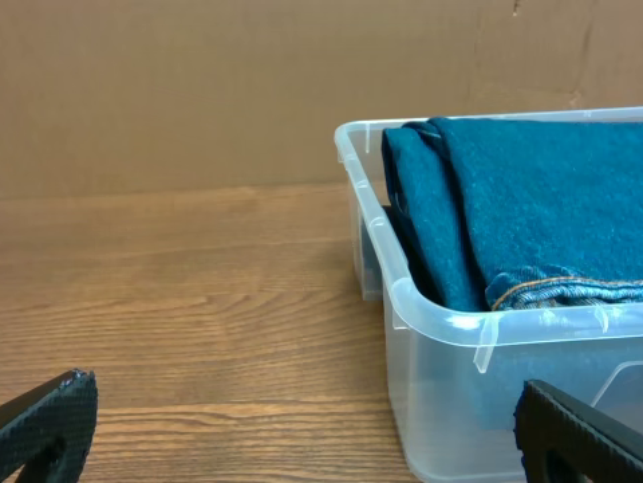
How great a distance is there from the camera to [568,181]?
284 mm

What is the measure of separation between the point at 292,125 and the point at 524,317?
0.463 meters

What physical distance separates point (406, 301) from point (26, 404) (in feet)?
0.450

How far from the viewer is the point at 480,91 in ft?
1.880

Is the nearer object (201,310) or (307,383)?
(307,383)

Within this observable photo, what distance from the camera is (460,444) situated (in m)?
0.223

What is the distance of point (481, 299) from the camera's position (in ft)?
0.728

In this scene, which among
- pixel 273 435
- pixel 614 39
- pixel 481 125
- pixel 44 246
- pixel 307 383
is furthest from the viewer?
pixel 614 39

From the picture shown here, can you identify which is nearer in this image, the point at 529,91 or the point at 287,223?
the point at 287,223

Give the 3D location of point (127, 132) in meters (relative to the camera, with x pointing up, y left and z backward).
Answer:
(0.145, 0.256, -0.565)

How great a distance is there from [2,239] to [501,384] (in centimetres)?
55.9

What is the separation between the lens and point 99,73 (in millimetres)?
526

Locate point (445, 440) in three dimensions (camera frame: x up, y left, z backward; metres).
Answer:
(-0.101, -0.063, -0.223)

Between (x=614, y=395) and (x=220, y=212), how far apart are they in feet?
1.453

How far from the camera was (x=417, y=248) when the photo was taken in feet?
0.881

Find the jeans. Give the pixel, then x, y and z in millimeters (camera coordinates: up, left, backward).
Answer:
(571, 201), at (24, -150, -265)

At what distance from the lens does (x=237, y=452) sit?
0.858 ft

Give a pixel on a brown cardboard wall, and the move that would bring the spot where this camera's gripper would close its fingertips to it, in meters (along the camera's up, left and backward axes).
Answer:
[142, 93], offset (0.222, 0.222, -0.446)

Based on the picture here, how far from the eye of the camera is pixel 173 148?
58.0 centimetres
